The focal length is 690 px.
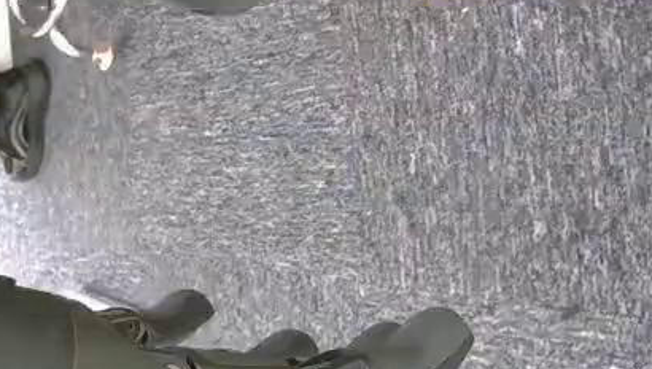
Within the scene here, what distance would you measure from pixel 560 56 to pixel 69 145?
39.36 inches

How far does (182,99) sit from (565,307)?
2.086 feet

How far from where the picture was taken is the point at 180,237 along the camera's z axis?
109.0cm

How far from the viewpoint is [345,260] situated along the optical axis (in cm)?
84.1

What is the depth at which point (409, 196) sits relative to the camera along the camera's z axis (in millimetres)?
762

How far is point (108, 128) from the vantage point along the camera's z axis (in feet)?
3.962

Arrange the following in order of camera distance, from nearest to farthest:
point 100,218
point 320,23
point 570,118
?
point 570,118, point 320,23, point 100,218

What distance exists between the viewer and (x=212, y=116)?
0.995m

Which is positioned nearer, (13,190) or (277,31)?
(277,31)

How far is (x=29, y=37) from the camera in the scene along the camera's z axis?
137.8cm

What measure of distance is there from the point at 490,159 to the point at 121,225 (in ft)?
2.466

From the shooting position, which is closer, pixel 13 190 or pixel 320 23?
pixel 320 23

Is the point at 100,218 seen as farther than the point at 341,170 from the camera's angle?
Yes

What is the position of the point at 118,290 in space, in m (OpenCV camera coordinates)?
(-0.384, 0.195, 1.255)

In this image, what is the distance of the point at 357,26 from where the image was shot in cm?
78.6

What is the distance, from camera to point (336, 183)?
0.838 m

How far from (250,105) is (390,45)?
0.251 metres

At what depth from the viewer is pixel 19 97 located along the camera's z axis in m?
1.358

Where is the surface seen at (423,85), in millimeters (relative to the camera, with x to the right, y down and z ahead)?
(102, -105, 731)

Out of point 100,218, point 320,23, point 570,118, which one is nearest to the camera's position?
point 570,118

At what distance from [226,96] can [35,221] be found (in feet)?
2.451

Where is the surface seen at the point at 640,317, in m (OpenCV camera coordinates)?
(0.267, 0.113, 0.607)
